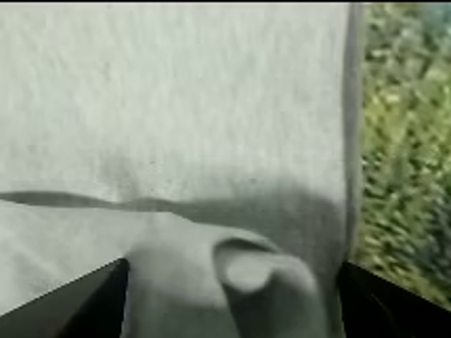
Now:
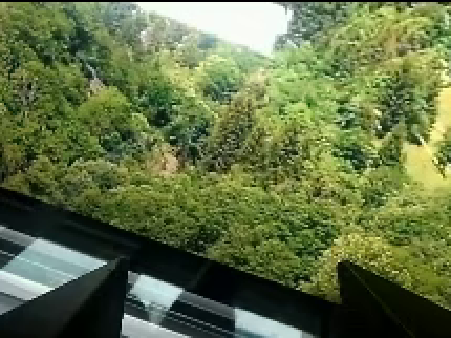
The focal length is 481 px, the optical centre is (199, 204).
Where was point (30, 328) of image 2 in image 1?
on the gripper
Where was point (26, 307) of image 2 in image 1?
on the gripper
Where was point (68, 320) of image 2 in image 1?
on the gripper
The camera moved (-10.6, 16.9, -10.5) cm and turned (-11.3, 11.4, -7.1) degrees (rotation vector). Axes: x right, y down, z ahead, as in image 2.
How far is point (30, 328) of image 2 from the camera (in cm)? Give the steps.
Same point in image 1: it moves with the camera, so can't triangulate
Depth by eye ≈ 10.3 cm
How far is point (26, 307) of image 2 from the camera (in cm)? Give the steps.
Same point in image 1: it moves with the camera, so can't triangulate
Depth by eye ≈ 11.4 cm
